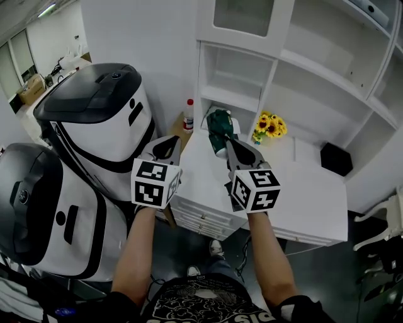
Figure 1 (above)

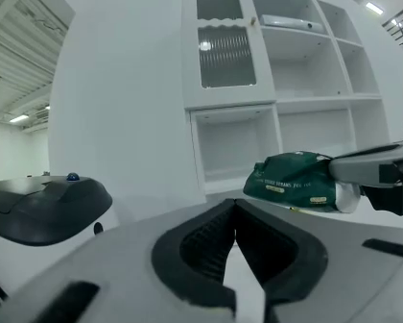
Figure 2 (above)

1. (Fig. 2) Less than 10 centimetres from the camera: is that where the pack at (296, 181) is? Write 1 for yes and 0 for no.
0
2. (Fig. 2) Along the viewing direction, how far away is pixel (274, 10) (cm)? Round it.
I'd say 46 centimetres.
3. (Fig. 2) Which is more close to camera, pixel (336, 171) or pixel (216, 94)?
Pixel (336, 171), I think.
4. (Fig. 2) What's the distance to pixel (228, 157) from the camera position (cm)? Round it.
Pixel (228, 157) sits about 68 centimetres away.
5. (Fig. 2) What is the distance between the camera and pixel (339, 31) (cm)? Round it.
The camera is 41 centimetres from pixel (339, 31).
